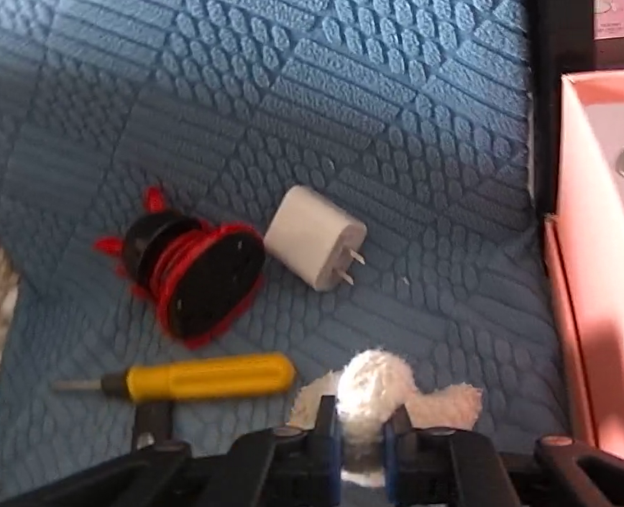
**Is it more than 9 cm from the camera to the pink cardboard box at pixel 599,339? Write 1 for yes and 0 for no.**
1

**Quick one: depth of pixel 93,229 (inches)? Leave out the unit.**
13.5

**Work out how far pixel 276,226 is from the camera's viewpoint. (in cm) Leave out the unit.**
30.7

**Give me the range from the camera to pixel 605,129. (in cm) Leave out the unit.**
20.9

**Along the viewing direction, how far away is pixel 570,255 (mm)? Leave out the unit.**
230

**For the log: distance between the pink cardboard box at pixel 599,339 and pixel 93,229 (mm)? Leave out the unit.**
309

